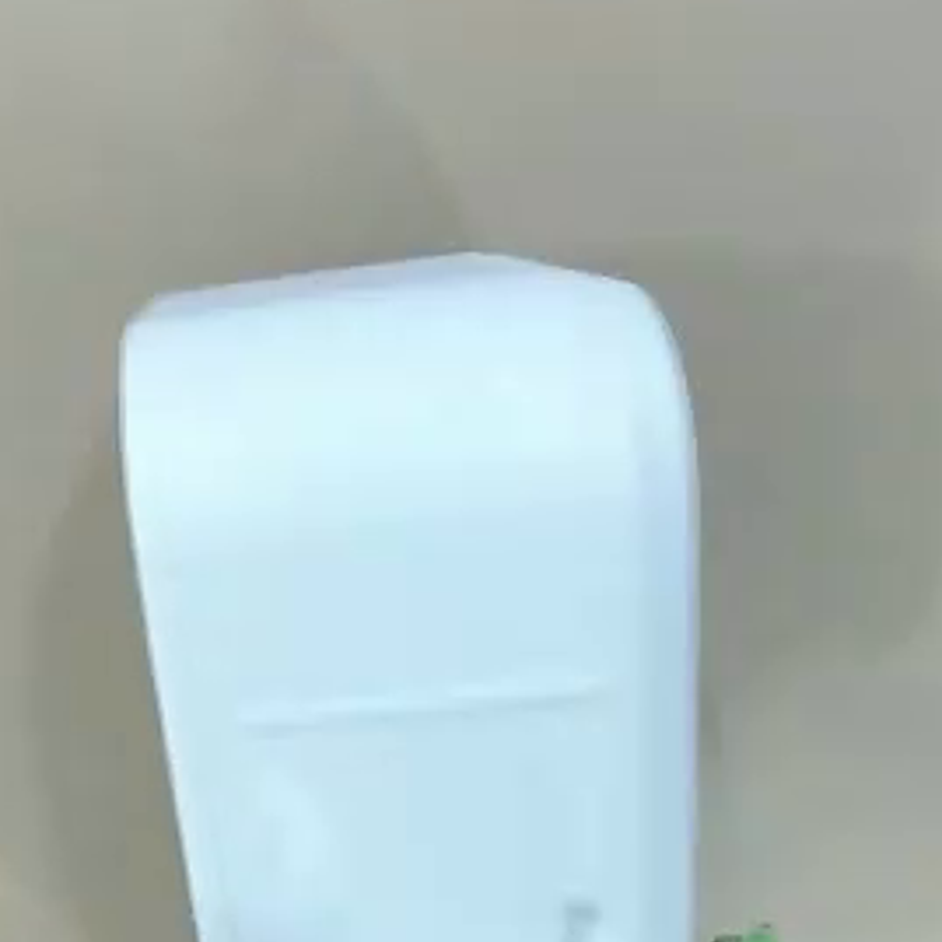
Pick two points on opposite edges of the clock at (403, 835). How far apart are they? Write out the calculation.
Physical size ≈ 4.7 cm
Endpoints: (184, 852), (693, 813)
Size in the image = √((693 − 184)² + (852 − 813)²) = 510 px
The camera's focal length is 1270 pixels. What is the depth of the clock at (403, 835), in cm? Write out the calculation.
Depth = focal length × physical size / size in the image = 1270 × 4.7 / 510 = 11.7 cm
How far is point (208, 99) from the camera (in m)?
0.154
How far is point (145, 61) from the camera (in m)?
0.152
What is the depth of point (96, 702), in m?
0.179
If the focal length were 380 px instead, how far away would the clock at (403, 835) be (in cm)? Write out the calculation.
Depth = focal length × physical size / size in the image = 380 × 4.7 / 510 = 3.5 cm
